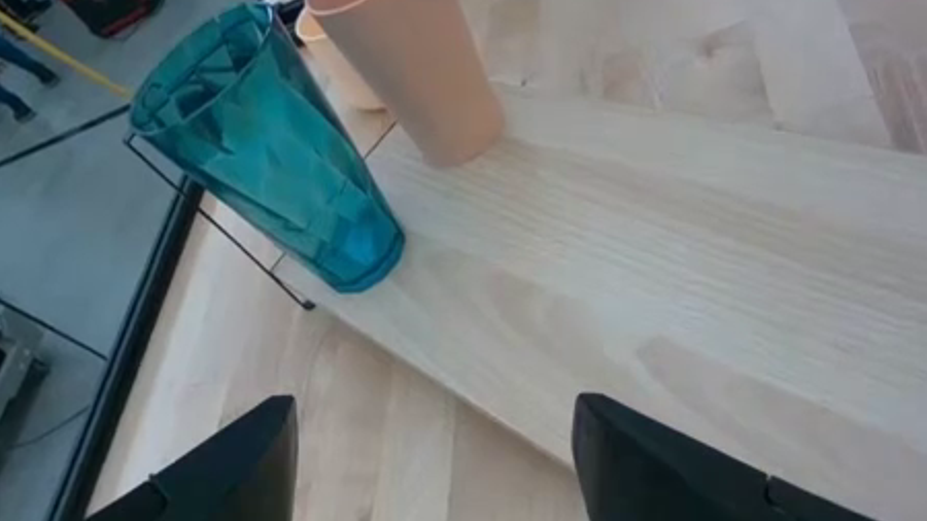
[request] gripper aperture needed for the tall teal translucent tumbler?
[reply] 7.3 centimeters
[request] Need to know how long the tall teal translucent tumbler is before moving on.
[reply] 16.2 centimeters
